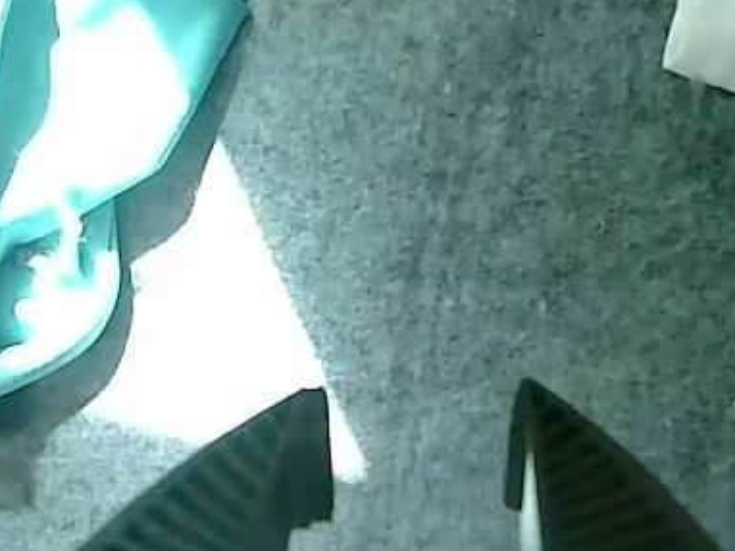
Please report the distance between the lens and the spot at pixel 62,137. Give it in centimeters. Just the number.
24.1
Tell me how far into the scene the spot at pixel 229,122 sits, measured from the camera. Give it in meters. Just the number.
0.264
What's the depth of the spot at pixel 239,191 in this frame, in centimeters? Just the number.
26.4
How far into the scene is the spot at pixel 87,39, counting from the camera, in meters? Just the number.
0.242
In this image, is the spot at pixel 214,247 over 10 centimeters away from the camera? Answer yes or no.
yes
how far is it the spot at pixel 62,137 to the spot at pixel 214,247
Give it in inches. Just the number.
2.1
